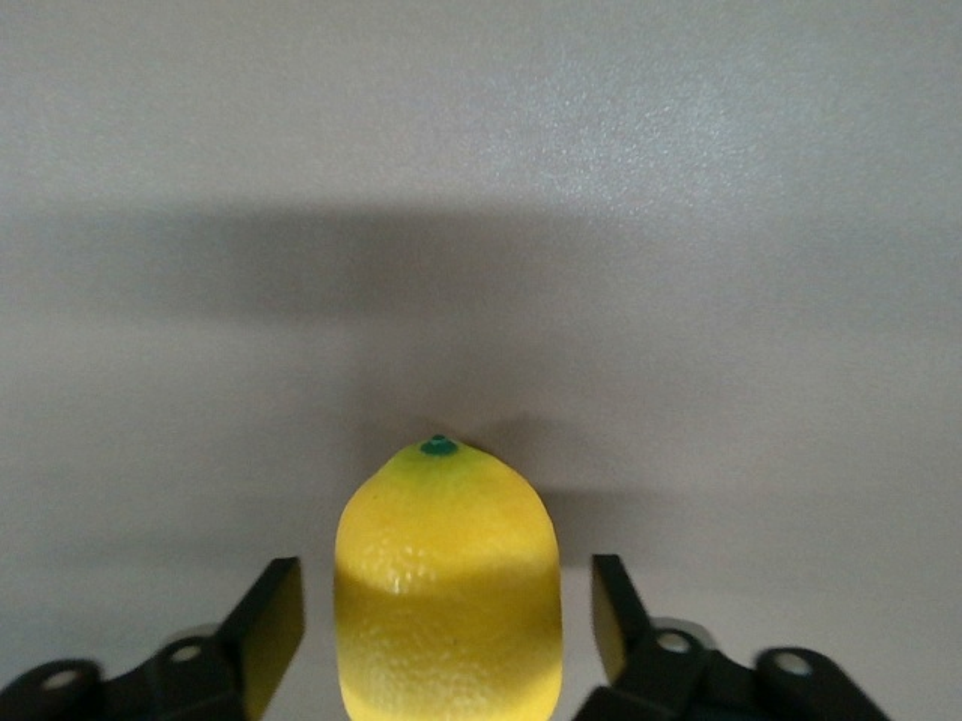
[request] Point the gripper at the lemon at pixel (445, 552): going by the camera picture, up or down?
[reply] up
